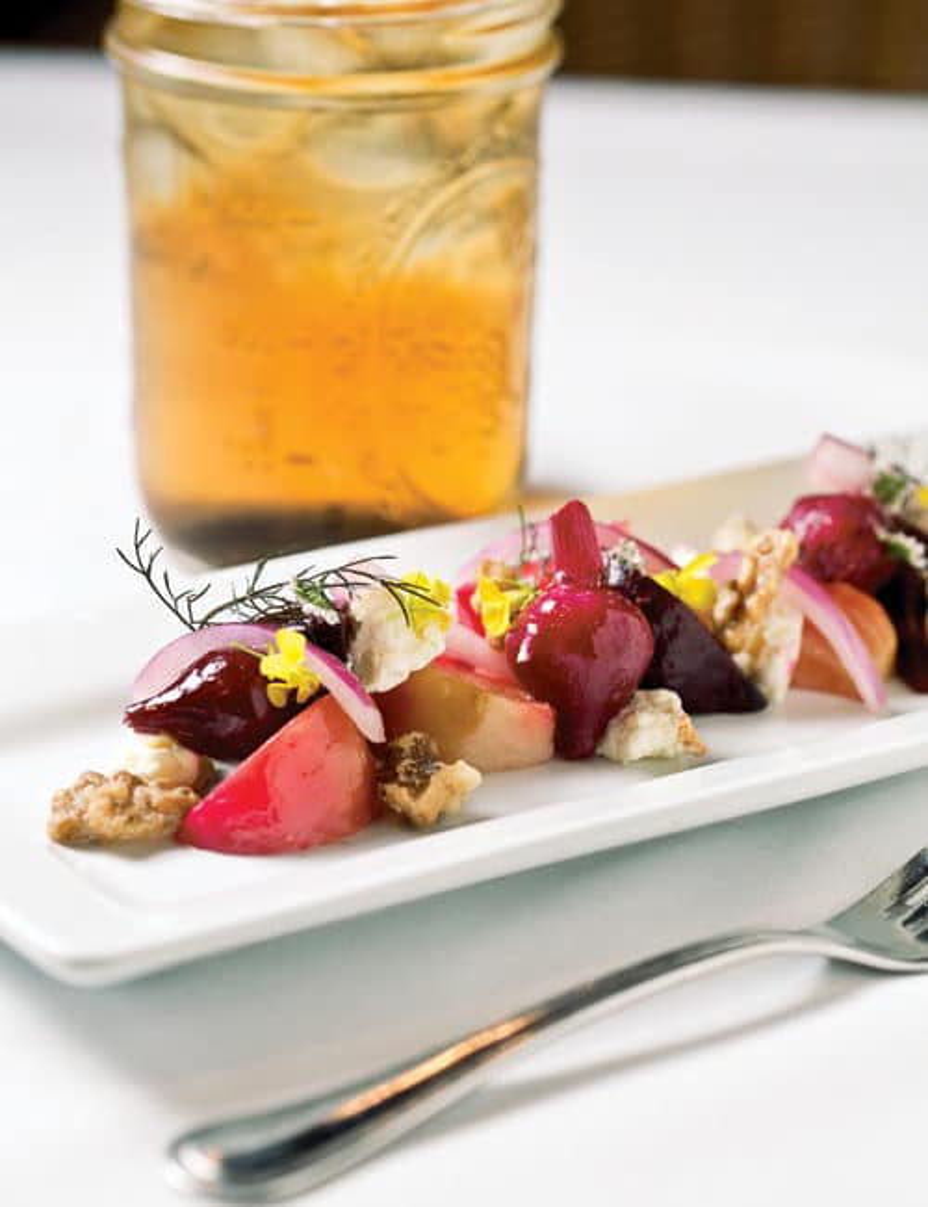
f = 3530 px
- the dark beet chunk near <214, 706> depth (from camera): 61.3 cm
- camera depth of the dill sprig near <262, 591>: 63.5 cm
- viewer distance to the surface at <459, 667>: 64.1 cm
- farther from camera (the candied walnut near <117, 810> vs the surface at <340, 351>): the surface at <340, 351>
